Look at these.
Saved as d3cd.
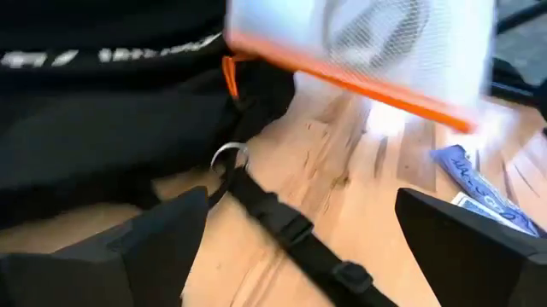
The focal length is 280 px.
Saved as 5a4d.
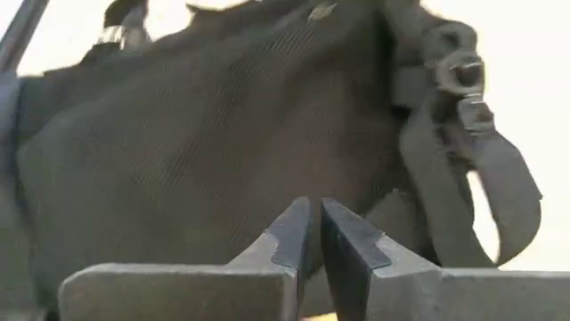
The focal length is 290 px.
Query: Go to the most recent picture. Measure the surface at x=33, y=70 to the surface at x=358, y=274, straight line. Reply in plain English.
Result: Straight-line distance, the surface at x=33, y=70 to the surface at x=358, y=274: 488 millimetres.
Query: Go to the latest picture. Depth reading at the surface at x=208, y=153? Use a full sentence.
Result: Along the camera's viewing axis, the surface at x=208, y=153 is 223 millimetres out.
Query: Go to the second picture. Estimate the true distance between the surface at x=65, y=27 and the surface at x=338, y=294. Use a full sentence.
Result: distance from the surface at x=65, y=27 to the surface at x=338, y=294 is roughly 511 millimetres
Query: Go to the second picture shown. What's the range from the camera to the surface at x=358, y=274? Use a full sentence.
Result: From the look of it, the surface at x=358, y=274 is 63 millimetres from the camera.
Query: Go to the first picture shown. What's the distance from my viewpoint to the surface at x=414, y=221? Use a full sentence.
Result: The range from the camera to the surface at x=414, y=221 is 90 millimetres.
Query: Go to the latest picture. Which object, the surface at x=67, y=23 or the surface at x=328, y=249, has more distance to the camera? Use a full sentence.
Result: Comparing the surface at x=67, y=23 with the surface at x=328, y=249, the object at greater depth is the surface at x=67, y=23.
